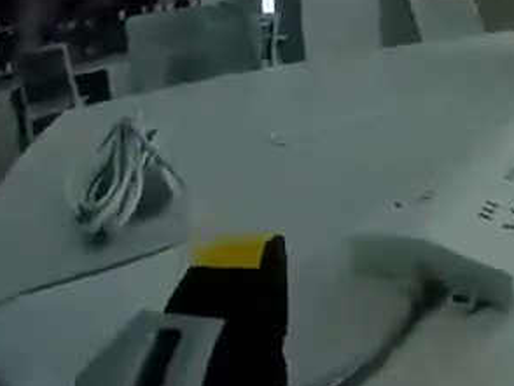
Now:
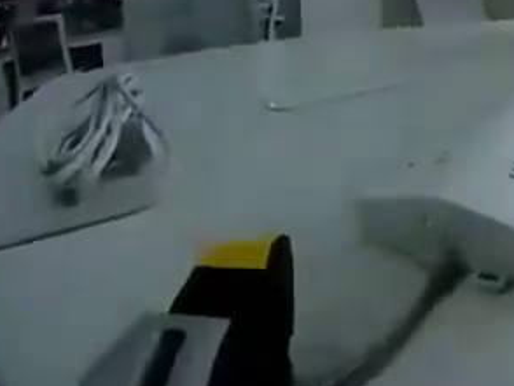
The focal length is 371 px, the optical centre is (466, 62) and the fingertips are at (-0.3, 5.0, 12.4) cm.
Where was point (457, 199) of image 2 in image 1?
[435, 239]
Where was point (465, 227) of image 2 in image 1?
[442, 263]
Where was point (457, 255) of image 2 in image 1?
[436, 281]
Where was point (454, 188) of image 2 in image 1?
[434, 225]
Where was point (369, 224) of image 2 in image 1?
[362, 255]
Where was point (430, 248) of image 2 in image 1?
[413, 276]
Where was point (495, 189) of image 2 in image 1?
[468, 227]
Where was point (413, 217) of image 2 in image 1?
[398, 251]
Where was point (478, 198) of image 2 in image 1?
[453, 236]
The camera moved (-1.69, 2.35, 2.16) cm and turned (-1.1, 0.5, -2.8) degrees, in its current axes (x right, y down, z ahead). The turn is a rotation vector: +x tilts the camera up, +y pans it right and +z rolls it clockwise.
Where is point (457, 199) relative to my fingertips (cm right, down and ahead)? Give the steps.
In image 1: (435, 239)
Lens distortion: too large to triangulate
Depth by eye ≈ 13.4 cm
Right of the camera ≈ -0.4 cm
Down from the camera ≈ 5.2 cm
Offset = (right, down, depth) − fingertips = (-0.4, 5.2, 13.4) − (-0.3, 5.0, 12.4) = (-0.1, 0.2, 1.0) cm
Between the fingers? maybe
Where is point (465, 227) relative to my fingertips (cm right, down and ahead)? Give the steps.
In image 1: (442, 263)
Lens distortion: too large to triangulate
Depth by eye ≈ 13.0 cm
Right of the camera ≈ 0.0 cm
Down from the camera ≈ 6.2 cm
Offset = (right, down, depth) − fingertips = (0.0, 6.2, 13.0) − (-0.3, 5.0, 12.4) = (0.3, 1.2, 0.6) cm
Between the fingers? maybe
